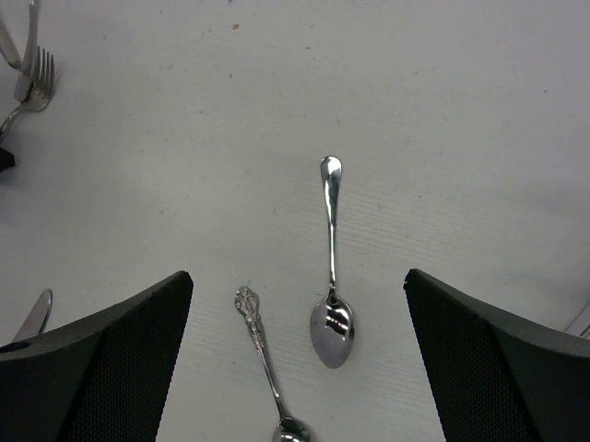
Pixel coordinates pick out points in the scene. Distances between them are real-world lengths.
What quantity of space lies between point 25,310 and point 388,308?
12.83 inches

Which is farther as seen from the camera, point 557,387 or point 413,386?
point 413,386

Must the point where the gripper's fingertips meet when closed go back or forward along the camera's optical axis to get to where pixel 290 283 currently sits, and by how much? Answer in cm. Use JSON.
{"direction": "forward", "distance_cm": 15.4}

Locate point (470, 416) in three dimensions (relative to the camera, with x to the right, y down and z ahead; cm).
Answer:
(4.4, 5.0, 9.4)

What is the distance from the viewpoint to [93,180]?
1.086 feet

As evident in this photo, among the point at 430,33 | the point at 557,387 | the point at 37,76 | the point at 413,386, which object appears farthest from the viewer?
the point at 37,76

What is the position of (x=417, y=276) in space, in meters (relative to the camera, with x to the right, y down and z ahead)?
(0.043, 0.019, 0.136)

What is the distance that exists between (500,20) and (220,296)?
0.331 m

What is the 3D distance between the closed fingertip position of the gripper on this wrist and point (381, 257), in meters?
0.162

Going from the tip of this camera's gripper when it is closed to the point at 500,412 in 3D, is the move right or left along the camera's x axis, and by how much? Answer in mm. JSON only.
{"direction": "right", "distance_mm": 45}

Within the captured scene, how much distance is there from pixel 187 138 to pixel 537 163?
29.6 cm

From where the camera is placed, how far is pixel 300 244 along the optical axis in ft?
1.002

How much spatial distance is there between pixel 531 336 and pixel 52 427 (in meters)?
0.098

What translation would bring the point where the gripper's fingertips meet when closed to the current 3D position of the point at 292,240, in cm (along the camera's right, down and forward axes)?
(-0.7, -0.6, 15.7)

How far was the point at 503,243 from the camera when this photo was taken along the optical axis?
28.7cm

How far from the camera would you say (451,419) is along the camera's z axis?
106mm

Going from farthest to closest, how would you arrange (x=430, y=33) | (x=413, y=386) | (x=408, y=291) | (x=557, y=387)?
(x=430, y=33), (x=413, y=386), (x=408, y=291), (x=557, y=387)

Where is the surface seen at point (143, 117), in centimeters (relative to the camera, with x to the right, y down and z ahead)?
(-14.6, -10.0, 33.0)

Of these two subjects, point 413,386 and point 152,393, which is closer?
point 152,393

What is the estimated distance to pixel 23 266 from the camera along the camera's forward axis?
0.332 meters

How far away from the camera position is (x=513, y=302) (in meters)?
0.283

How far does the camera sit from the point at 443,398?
11.1 cm

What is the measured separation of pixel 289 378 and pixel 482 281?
0.174 m

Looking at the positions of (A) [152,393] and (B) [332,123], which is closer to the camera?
(A) [152,393]

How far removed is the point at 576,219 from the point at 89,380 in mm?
335

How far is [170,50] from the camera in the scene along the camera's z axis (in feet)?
1.092

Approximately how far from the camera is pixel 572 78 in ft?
0.955
